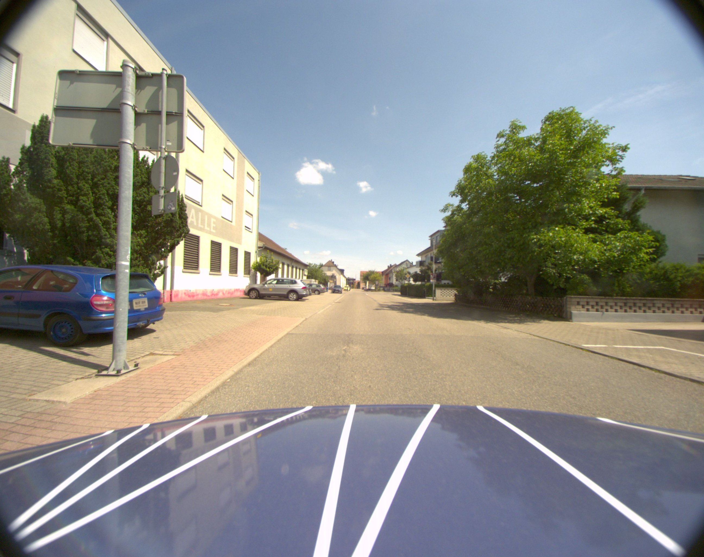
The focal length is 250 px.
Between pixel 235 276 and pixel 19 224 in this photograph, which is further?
pixel 235 276

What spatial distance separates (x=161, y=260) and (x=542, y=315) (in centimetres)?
1562

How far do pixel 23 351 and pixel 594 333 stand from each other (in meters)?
14.3

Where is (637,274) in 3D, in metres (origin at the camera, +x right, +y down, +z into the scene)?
(11.67, -0.27, 10.16)

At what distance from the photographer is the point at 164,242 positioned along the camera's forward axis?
7.99m

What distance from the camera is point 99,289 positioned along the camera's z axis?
4722 millimetres

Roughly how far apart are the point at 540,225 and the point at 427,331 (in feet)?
24.8

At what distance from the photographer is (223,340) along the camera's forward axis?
6.08 metres

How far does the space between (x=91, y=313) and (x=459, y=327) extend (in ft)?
32.3

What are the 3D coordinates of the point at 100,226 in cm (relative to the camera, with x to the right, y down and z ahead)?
(-641, -138, 627)

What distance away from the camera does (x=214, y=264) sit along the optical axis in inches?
644

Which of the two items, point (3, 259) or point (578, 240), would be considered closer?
point (3, 259)

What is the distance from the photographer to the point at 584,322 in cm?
965

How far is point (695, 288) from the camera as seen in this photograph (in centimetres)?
991

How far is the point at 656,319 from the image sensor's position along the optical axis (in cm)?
966

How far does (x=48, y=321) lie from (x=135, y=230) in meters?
4.12

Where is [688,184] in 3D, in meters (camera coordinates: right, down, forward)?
(18.81, -5.40, 13.87)

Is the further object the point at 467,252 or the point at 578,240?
the point at 467,252

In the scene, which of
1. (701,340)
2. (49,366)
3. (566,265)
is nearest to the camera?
(49,366)

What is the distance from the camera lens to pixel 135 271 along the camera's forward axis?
7.24m

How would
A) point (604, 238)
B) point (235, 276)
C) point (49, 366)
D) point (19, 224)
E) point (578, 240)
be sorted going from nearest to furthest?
point (49, 366), point (19, 224), point (578, 240), point (604, 238), point (235, 276)

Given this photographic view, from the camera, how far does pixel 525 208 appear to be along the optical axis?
1097 cm

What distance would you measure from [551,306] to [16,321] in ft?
52.0
